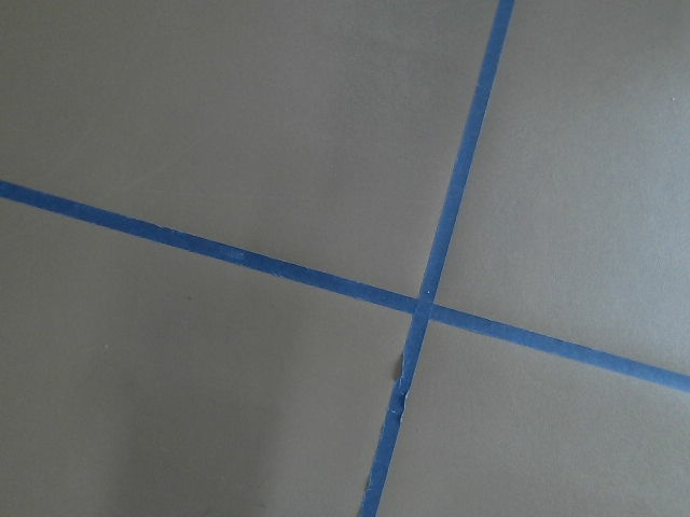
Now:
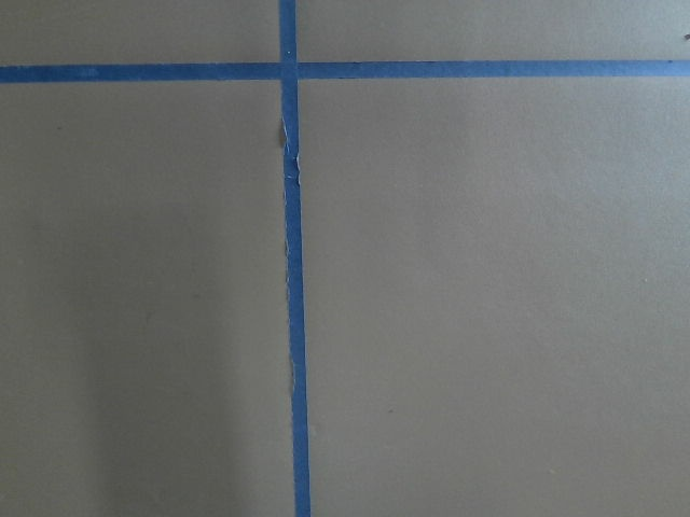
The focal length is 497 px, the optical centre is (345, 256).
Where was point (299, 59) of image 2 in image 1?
[436, 301]
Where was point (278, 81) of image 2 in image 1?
[410, 315]
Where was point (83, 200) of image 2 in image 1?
[185, 375]
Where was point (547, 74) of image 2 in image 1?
[667, 383]
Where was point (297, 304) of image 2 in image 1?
out of view
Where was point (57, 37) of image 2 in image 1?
[219, 215]
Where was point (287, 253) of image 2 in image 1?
[366, 489]
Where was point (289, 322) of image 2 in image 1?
out of view
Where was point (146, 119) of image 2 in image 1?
[274, 314]
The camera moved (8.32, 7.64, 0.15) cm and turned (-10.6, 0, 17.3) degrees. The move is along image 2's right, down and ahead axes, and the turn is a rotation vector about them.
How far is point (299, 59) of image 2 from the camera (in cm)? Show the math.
Same point in image 1: (436, 301)
Lens distortion: small
Corrected for the turn = (436, 301) rotated by (10.6, 0, -17.3) degrees = (432, 181)
Parallax in x = 432 - 299 = 133 px
Pixels from centre = 432 - 345 = 87 px
Depth = (focal length * move right - pixels from centre * move ahead) / parallax = (497 * 8.32 - 87 * 0.15) / 133 = (4135.04 - 13.05) / 133 = 4121.99 / 133 = 31.0 cm
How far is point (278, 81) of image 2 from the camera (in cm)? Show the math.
Same point in image 1: (410, 315)
Lens distortion: small
Corrected for the turn = (410, 315) rotated by (10.6, 0, -17.3) degrees = (411, 202)
Parallax in x = 411 - 278 = 133 px
Pixels from centre = 411 - 345 = 66 px
Depth = (focal length * move right - pixels from centre * move ahead) / parallax = (497 * 8.32 - 66 * 0.15) / 133 = (4135.04 - 9.9) / 133 = 4125.14 / 133 = 31.0 cm
